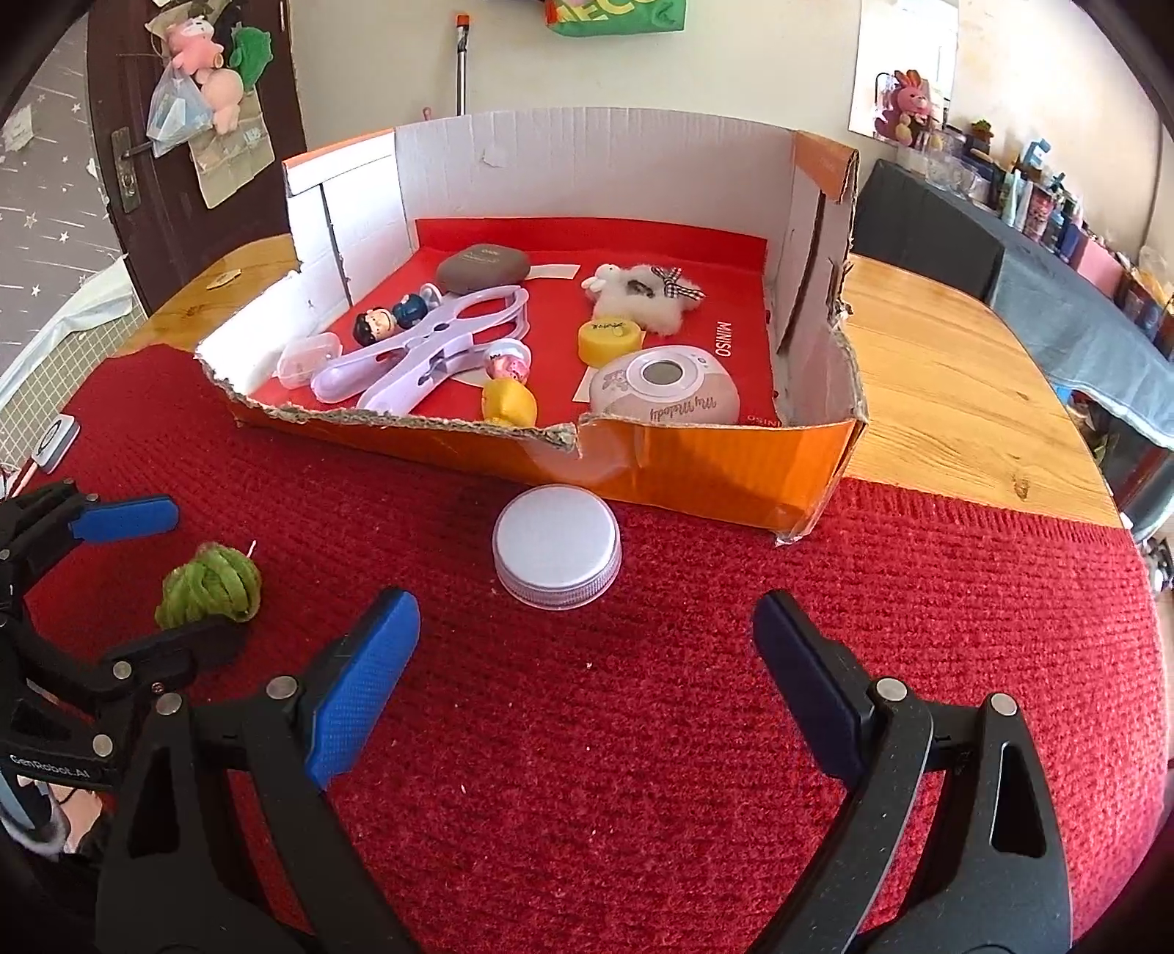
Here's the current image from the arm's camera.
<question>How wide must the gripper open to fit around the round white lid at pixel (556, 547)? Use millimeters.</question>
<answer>38</answer>
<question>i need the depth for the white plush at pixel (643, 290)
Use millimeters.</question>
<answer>228</answer>
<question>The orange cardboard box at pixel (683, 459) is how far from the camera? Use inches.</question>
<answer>4.4</answer>
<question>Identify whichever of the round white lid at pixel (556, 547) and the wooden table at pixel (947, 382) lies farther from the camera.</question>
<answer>wooden table</answer>
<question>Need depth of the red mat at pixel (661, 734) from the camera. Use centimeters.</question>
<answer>10.5</answer>
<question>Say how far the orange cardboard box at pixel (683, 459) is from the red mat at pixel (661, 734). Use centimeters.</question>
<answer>7.3</answer>
